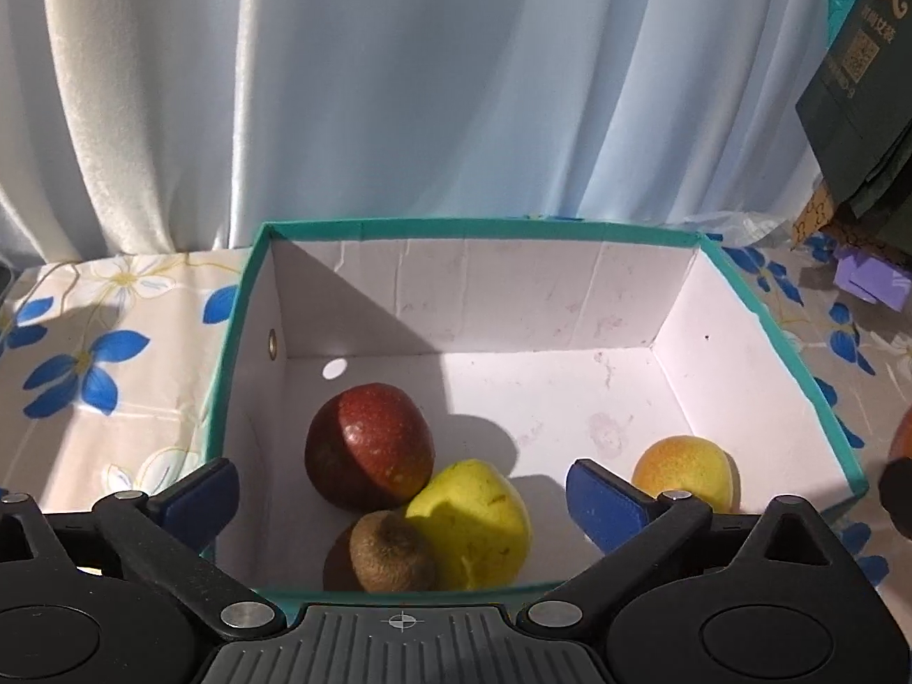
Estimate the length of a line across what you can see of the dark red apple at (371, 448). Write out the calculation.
Physical span ≈ 6.3 cm
Opposite edges: (310, 479), (425, 421)
Span in pixels = √((425 - 310)² + (479 - 421)²) = 129 px
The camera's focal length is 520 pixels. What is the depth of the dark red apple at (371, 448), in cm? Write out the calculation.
Depth = focal length · physical span / span in pixels = 520 · 6.3 / 129 = 25.4 cm
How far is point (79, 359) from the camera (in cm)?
34.3
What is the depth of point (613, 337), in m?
0.366
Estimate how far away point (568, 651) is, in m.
0.051
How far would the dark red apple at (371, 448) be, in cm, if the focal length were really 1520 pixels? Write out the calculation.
Depth = focal length · physical span / span in pixels = 1520 · 6.3 / 129 = 74.2 cm
